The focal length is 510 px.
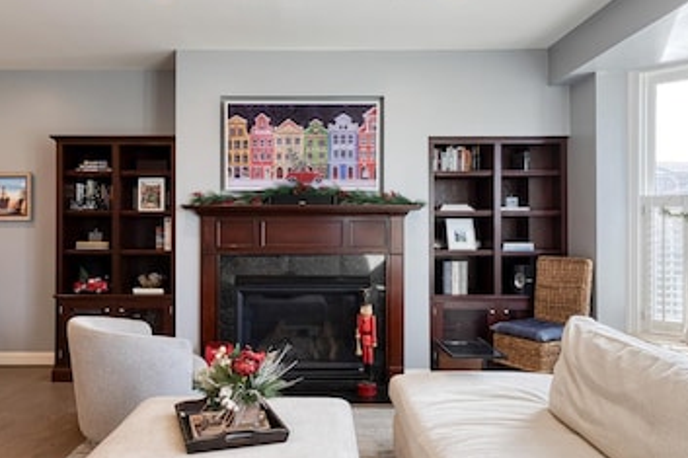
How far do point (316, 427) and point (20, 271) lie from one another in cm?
373

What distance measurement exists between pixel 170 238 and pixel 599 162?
11.3 ft

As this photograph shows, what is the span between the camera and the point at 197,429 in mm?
1912

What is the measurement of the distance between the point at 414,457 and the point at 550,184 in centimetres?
324

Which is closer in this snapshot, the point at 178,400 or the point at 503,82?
the point at 178,400

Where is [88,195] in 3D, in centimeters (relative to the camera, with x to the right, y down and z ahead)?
(-230, -29, 440)

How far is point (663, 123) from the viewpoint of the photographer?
4029 mm

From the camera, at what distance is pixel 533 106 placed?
443cm

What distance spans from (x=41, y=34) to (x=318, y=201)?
7.92 ft

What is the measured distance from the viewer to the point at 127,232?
4.59m

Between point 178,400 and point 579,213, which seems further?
point 579,213

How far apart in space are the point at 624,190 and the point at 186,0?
3.42 metres

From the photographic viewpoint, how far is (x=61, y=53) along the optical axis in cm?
407

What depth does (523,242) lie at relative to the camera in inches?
182

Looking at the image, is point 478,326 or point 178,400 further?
point 478,326

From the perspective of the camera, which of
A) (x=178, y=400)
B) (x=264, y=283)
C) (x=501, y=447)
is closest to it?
(x=501, y=447)

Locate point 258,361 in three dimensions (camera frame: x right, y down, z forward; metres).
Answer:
(-0.35, 0.53, 2.02)

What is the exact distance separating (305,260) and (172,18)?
2.01 metres

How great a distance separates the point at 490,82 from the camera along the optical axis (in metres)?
4.39

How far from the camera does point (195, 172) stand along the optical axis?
4.09 m

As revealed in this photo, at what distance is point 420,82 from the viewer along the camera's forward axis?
432cm

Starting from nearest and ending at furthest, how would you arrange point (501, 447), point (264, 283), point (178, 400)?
point (501, 447) → point (178, 400) → point (264, 283)

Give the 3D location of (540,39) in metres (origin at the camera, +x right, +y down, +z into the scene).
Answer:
(1.50, -1.46, 4.19)
